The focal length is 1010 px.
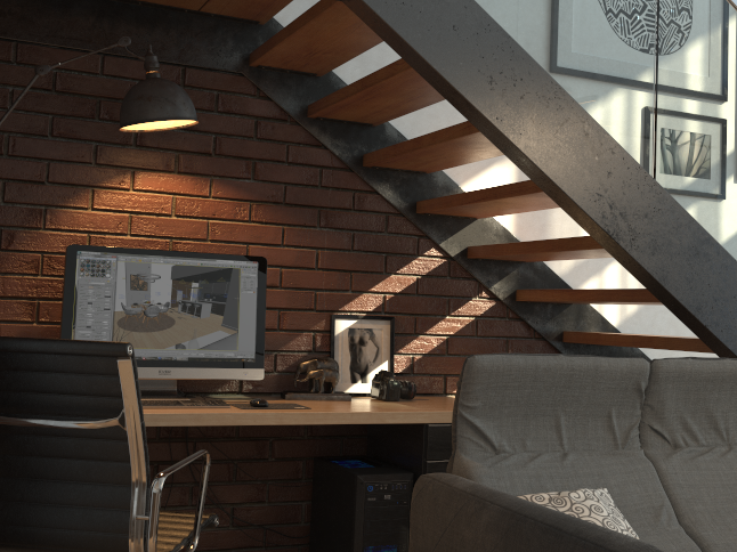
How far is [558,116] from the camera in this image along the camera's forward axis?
3.15 meters

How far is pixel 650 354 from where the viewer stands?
4.74 m

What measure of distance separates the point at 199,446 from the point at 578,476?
1597 millimetres

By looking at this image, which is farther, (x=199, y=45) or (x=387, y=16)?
(x=199, y=45)

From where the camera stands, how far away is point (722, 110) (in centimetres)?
346

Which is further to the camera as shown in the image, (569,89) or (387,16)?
(569,89)

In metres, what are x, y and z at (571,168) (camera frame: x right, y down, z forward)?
(0.64, -0.34, 3.16)

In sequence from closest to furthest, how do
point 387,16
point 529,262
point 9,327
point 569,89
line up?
point 387,16 → point 569,89 → point 9,327 → point 529,262

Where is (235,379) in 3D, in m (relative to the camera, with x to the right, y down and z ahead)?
(-0.48, 0.37, 3.78)

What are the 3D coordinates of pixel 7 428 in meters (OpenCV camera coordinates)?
(-0.92, 0.39, 2.72)

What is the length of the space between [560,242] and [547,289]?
2.80 ft

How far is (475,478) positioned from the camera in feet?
9.18

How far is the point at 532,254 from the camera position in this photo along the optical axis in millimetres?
3937

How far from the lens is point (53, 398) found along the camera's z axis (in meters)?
2.67

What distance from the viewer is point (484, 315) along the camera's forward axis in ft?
14.4

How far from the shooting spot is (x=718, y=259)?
11.1 feet

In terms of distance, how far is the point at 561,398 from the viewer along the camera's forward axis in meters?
2.99

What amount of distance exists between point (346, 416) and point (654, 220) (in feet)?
4.05

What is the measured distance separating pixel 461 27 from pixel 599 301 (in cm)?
135

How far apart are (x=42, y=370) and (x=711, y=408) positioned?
79.0 inches

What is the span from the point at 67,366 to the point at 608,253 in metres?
1.96

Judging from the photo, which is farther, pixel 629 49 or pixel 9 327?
pixel 9 327

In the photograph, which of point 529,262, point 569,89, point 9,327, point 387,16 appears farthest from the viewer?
point 529,262
